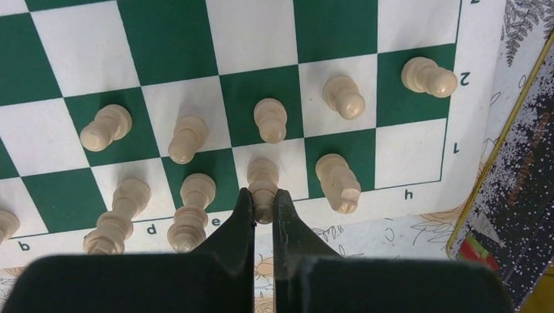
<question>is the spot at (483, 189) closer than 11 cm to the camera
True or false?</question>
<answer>False.</answer>
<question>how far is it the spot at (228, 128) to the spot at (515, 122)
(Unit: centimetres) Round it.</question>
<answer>15 cm.</answer>
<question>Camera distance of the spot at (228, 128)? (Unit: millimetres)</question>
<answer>164 mm.</answer>
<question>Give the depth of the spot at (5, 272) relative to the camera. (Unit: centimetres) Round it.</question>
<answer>19 cm.</answer>
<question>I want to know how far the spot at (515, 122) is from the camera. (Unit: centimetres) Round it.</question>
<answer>17 cm.</answer>
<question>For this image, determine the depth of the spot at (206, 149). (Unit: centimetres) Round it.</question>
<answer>17 cm.</answer>
